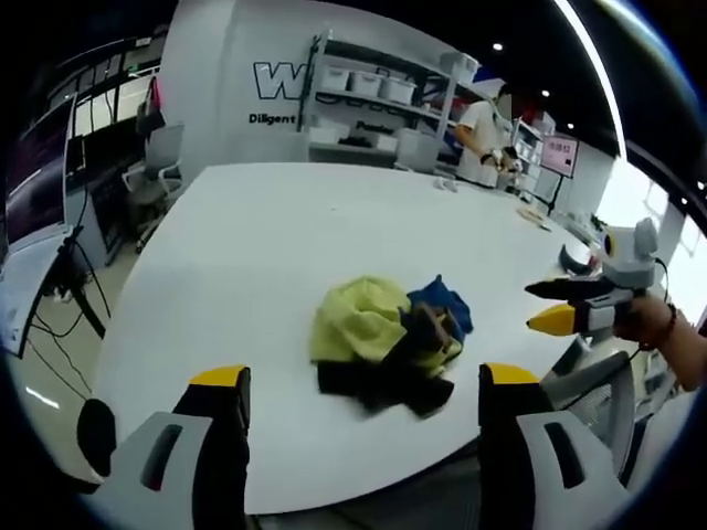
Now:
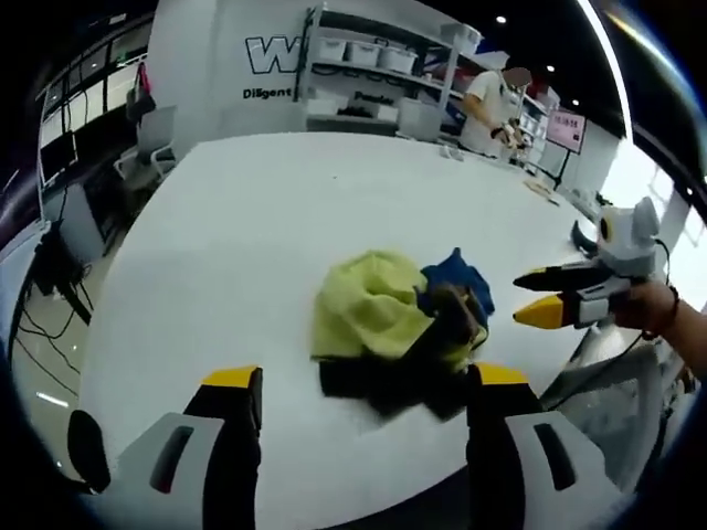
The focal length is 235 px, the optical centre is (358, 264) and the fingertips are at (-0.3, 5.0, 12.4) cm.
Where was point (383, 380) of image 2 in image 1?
[370, 381]
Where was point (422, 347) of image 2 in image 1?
[398, 353]
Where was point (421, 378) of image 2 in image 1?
[401, 381]
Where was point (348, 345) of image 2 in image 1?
[342, 351]
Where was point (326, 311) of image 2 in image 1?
[324, 324]
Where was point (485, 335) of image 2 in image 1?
[459, 348]
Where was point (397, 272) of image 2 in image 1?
[384, 294]
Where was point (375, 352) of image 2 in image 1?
[362, 357]
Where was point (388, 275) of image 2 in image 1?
[376, 297]
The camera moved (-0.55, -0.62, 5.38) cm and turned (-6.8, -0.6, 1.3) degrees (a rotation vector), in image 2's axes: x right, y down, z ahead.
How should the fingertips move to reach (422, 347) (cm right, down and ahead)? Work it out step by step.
In image 1: (398, 353)
Lens distortion: small
Without the rotation = (398, 353) rotated by (6.8, 0.6, -1.3) degrees = (401, 322)
Disparity in y = 322 - 347 = -25 px
Pixels from centre = 322 - 264 = 58 px
Depth = (focal length * move down - pixels from centre * move ahead) / disparity = (235 * (-0.62) - 58 * 5.38) / (-25) = (-145.7 - 312.04) / (-25) = -457.74 / (-25) = 18.3 cm
Right of the camera: about 5.3 cm
Down from the camera: about 6.9 cm
Offset = (right, down, depth) - fingertips = (5.3, 6.9, 18.3) - (-0.3, 5.0, 12.4) = (5.6, 1.9, 5.9) cm
Between the fingers? no
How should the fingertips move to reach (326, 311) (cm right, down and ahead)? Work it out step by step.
In image 1: (324, 324)
Lens distortion: small
Without the rotation = (324, 324) rotated by (6.8, 0.6, -1.3) degrees = (328, 296)
Disparity in y = 296 - 311 = -15 px
Pixels from centre = 296 - 264 = 32 px
Depth = (focal length * move down - pixels from centre * move ahead) / disparity = (235 * (-0.62) - 32 * 5.38) / (-15) = (-145.7 - 172.16) / (-15) = -317.86 / (-15) = 21.2 cm
Right of the camera = (x - centre x) * depth / focal length = (326 - 358) * 21.2 / 235 = -2.9 cm
Down from the camera = (y - centre y) * depth / focal length = (311 - 264) * 21.2 / 235 = 4.2 cm
Offset = (right, down, depth) - fingertips = (-2.9, 4.2, 21.2) - (-0.3, 5.0, 12.4) = (-2.6, -0.8, 8.8) cm
Between the fingers? no
